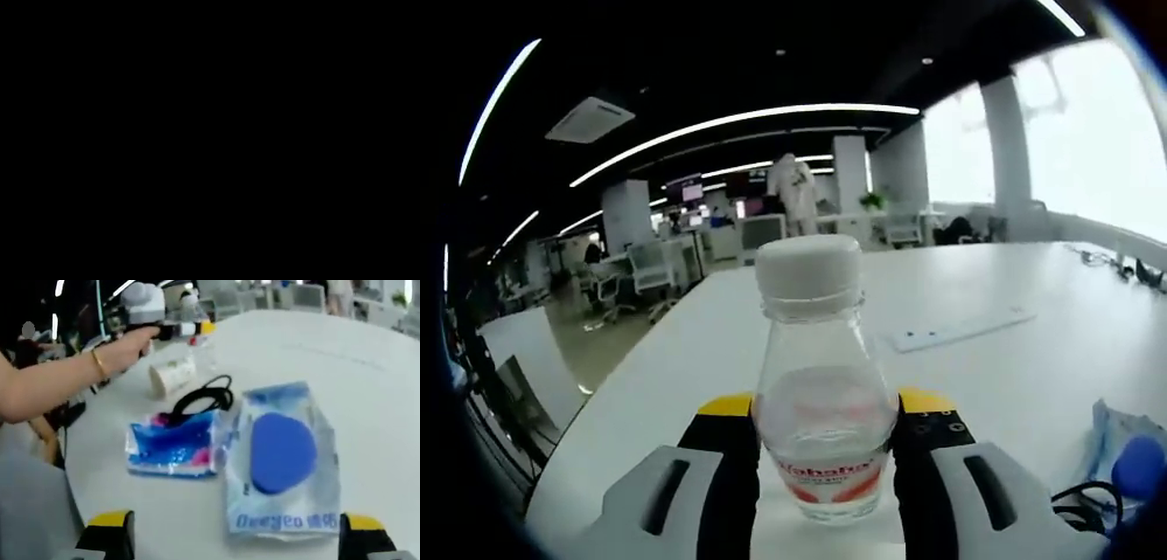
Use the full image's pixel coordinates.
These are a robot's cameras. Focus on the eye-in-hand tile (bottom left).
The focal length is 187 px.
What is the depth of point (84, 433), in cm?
33.5
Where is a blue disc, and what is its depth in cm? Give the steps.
Pixel: (282, 460)
Endpoints: (250, 453), (316, 453)
Span in the image = 316 - 250 = 66 px
Physical span ≈ 7.3 cm
Depth = focal length · physical span / span in the image = 187 · 7.3 / 66 = 20.7 cm
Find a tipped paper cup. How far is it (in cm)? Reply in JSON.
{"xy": [172, 376], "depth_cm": 32.7}
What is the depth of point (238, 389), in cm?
32.6
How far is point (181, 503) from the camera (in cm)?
18.7
